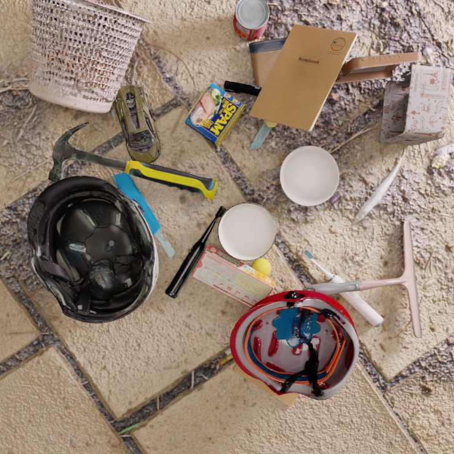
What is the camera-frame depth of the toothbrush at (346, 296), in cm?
120.3
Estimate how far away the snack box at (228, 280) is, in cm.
117.0
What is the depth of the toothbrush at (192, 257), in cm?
118.3
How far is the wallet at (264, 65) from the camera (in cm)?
117.0
